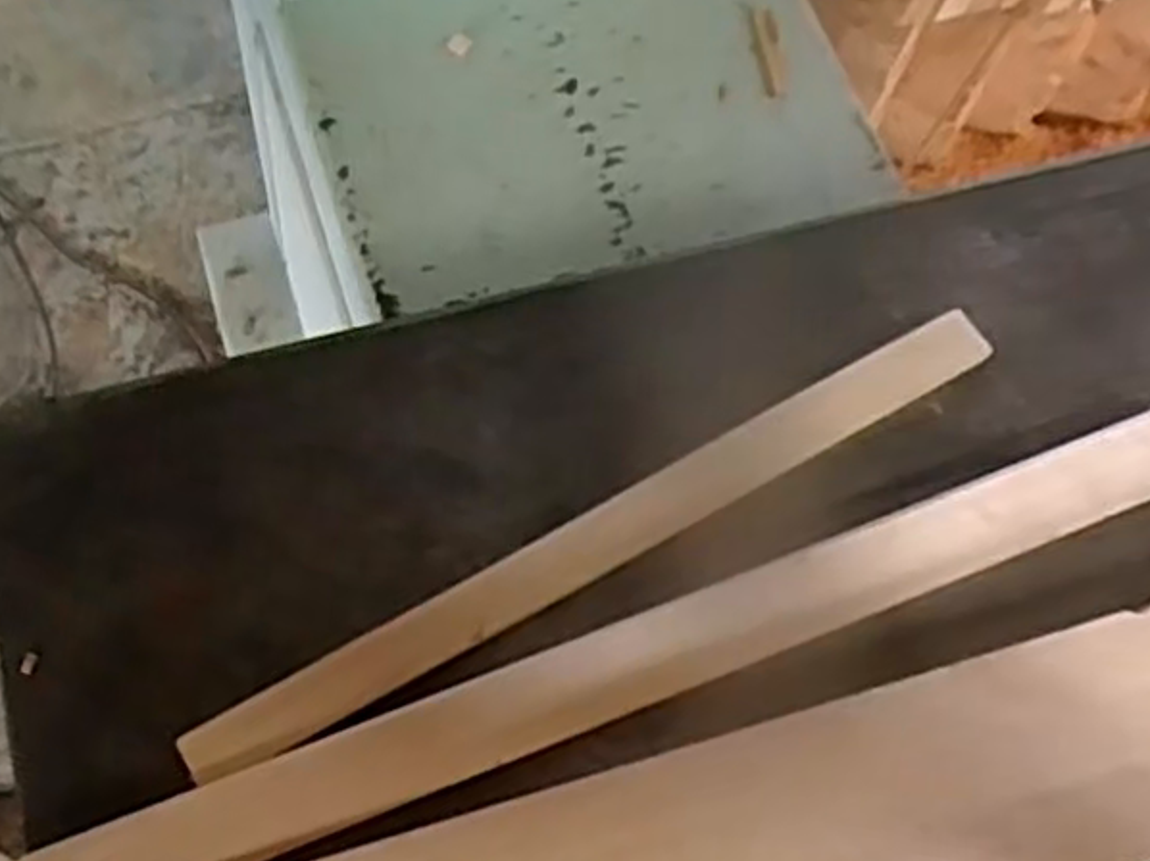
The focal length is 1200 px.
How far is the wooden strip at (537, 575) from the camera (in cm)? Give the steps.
Endpoints: (185, 769), (981, 330)
Physical span ≈ 34.2 cm
Span in pixels = √((981 - 185)² + (769 - 330)²) = 909 px
Depth = focal length × physical span / span in pixels = 1200 × 34.2 / 909 = 45.1 cm
